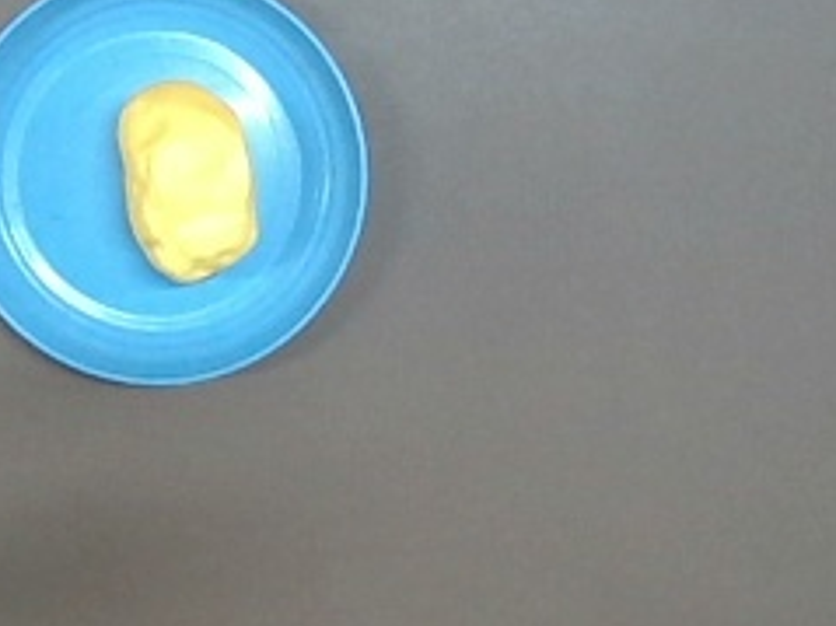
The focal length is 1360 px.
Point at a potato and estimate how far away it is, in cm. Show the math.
Pixel: (187, 180)
Endpoints: (174, 80), (203, 278)
Apparent size = √((203 - 174)² + (278 - 80)²) = 200 px
Real size ≈ 9.1 cm
Distance = focal length · real size / apparent size = 1360 · 9.1 / 200 = 61.9 cm
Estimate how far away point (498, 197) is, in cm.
65.6
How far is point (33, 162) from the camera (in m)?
0.650
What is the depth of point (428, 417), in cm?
66.2
